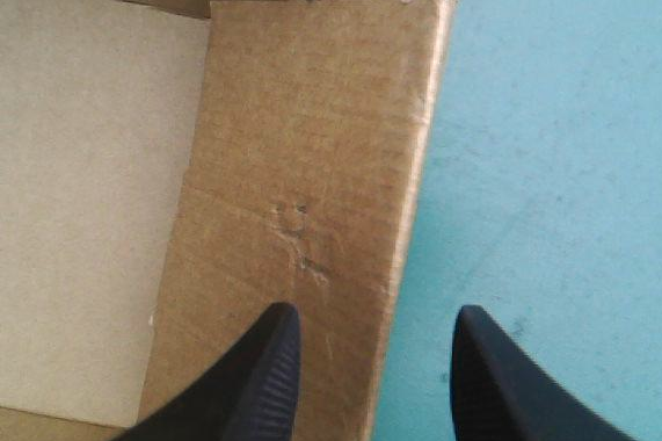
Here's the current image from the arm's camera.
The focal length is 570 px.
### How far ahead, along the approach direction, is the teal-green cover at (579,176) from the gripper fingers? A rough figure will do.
12 cm

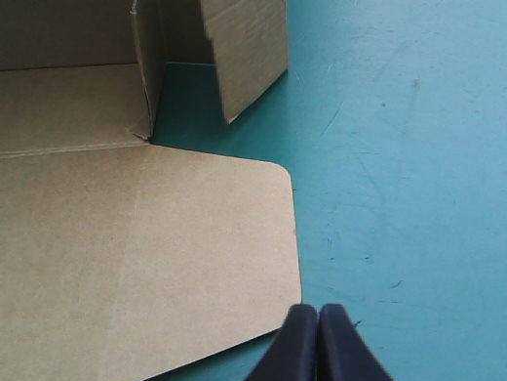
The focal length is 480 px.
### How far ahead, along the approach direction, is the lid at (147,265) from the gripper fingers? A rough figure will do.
14 cm

